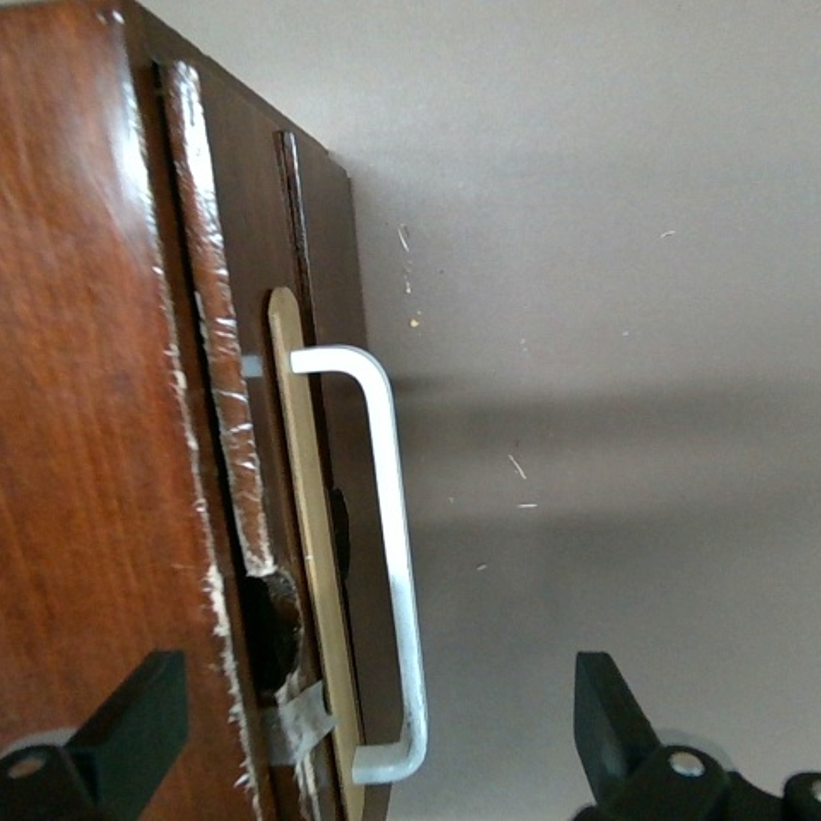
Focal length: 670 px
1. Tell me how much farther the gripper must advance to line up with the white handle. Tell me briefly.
It's 0.072m.
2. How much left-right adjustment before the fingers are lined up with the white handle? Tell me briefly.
Something like 0.007m left.
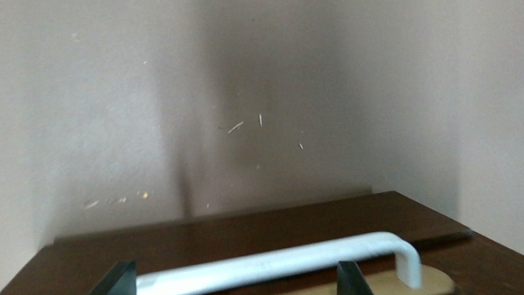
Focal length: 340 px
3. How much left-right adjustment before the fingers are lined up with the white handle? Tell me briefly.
Something like 0.031m left.
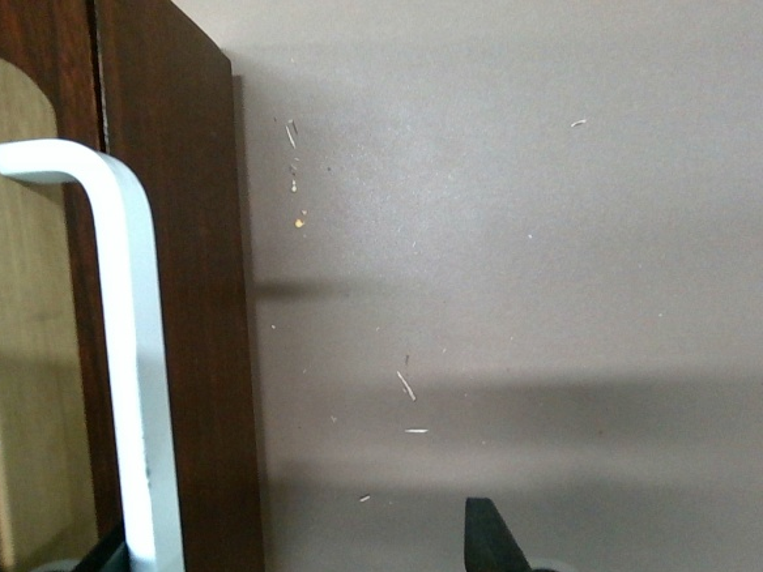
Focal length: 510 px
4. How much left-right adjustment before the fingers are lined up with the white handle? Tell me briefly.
Something like 0.041m left.
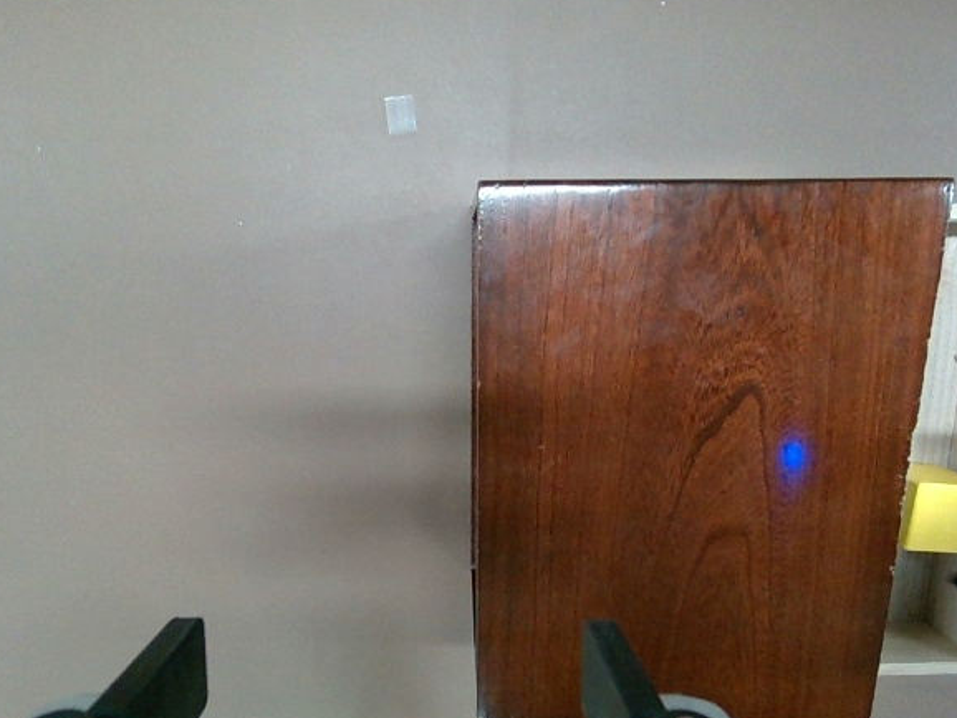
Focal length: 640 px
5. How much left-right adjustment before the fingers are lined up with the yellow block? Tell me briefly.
Something like 0.343m right.
